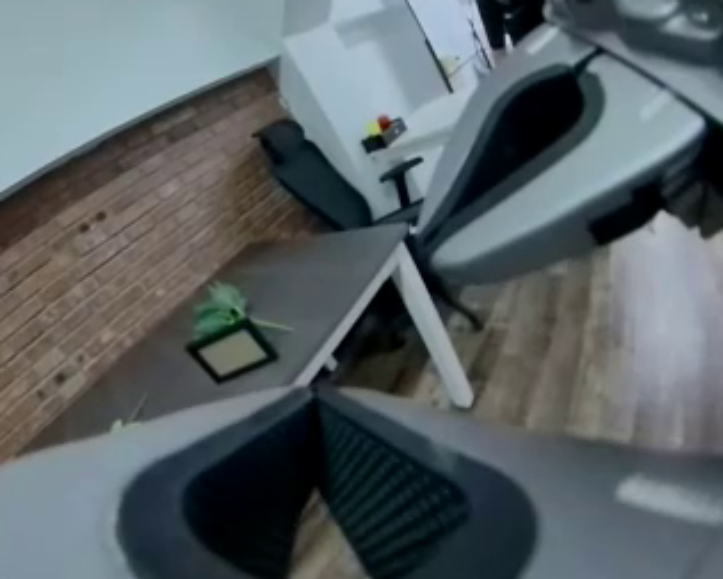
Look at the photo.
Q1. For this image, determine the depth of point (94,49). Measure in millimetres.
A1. 757 millimetres

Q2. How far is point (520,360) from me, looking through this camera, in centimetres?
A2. 127.6 centimetres

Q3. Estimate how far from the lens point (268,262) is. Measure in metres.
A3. 1.120 metres

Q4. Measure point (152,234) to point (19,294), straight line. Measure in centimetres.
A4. 50.6 centimetres

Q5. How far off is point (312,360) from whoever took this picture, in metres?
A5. 0.658 metres

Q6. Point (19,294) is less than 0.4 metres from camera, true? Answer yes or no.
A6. no

